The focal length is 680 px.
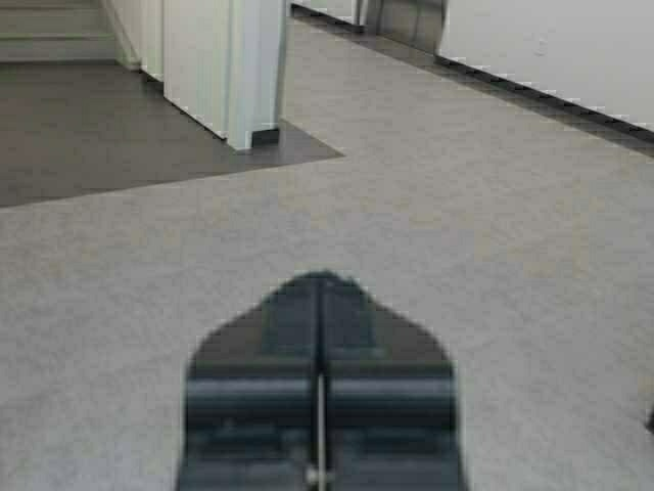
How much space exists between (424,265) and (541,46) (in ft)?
11.322

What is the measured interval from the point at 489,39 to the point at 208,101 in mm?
3008

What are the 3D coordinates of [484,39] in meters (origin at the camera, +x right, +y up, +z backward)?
(1.346, 1.910, -5.693)

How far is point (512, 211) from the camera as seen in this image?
3204 mm

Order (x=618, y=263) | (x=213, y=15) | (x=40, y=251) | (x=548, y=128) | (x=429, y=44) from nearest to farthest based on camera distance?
(x=40, y=251) → (x=618, y=263) → (x=213, y=15) → (x=548, y=128) → (x=429, y=44)

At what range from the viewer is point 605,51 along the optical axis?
4.883 meters

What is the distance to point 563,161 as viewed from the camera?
13.126 ft

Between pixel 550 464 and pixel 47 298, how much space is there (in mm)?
1556

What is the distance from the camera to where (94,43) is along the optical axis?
15.528 feet

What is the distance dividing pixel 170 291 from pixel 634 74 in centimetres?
396.2

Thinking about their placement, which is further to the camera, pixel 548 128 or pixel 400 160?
pixel 548 128

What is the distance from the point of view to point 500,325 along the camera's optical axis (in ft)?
7.481

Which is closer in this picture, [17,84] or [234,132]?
[234,132]

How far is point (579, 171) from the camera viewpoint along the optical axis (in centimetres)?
386.4

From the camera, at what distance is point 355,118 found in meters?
4.260

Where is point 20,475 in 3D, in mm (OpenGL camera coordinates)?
(-678, -468, -1502)

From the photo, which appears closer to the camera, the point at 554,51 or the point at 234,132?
the point at 234,132

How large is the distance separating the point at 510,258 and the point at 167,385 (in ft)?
5.052

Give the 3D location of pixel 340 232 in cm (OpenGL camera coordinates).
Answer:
(6.2, 13.3, -276.9)

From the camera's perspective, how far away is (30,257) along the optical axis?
7.623ft

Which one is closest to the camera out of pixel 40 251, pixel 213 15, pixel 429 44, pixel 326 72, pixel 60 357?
pixel 60 357

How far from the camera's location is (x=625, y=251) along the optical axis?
2.960 metres

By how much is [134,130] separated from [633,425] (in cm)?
276.4
